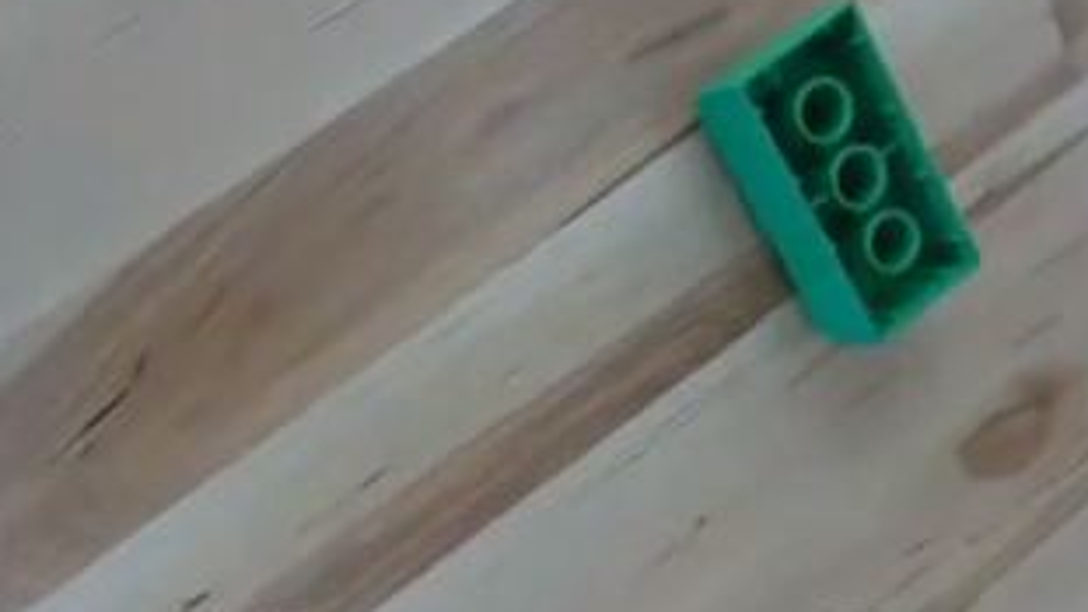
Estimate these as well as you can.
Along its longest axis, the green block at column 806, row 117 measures 0.066 meters.
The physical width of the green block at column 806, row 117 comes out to 0.037 meters.
